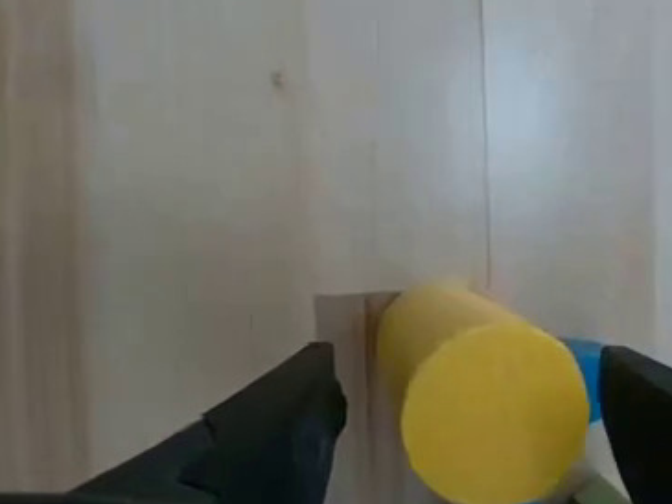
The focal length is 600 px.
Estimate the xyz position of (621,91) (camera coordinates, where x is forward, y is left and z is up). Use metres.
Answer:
(0.142, -0.071, 0.040)

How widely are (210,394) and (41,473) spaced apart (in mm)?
43

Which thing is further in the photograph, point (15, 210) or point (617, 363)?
point (15, 210)

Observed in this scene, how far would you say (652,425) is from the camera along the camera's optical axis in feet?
0.26

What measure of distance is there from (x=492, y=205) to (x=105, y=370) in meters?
0.10

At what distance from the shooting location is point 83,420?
0.15m

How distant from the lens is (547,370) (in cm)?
8.5

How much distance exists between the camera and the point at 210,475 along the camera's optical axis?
63 millimetres

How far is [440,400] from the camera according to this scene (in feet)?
0.28

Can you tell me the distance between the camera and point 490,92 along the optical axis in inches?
5.61

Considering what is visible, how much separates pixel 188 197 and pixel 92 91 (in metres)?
0.03

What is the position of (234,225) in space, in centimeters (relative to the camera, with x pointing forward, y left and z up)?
(14.5, 2.3, 0.6)

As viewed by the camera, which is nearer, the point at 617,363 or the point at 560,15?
the point at 617,363

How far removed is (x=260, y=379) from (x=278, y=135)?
2.77 inches

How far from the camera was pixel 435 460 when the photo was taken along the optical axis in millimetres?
86

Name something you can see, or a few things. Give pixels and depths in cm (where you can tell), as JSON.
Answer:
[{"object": "upright yellow cylinder block", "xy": [481, 394], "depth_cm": 8.5}, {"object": "small blue block", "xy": [584, 379]}]

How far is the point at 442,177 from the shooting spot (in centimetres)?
14.4
